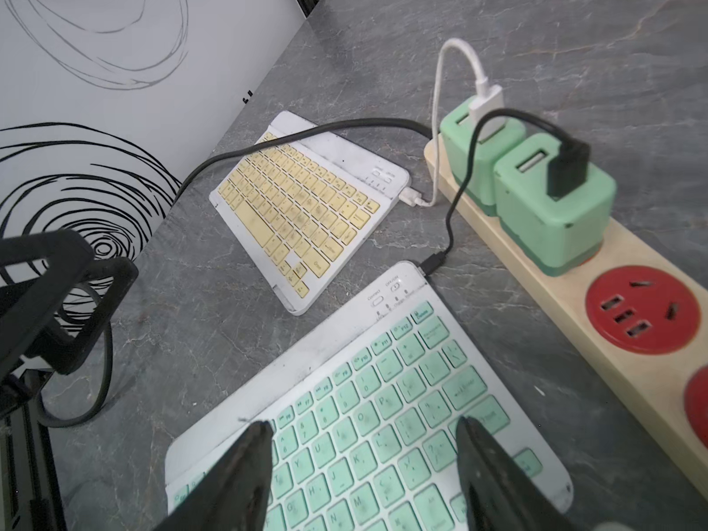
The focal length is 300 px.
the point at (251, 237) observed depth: 31.7cm
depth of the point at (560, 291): 13.8cm
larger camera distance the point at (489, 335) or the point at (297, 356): the point at (297, 356)
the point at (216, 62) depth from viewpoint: 49.6cm
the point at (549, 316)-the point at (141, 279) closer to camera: the point at (549, 316)
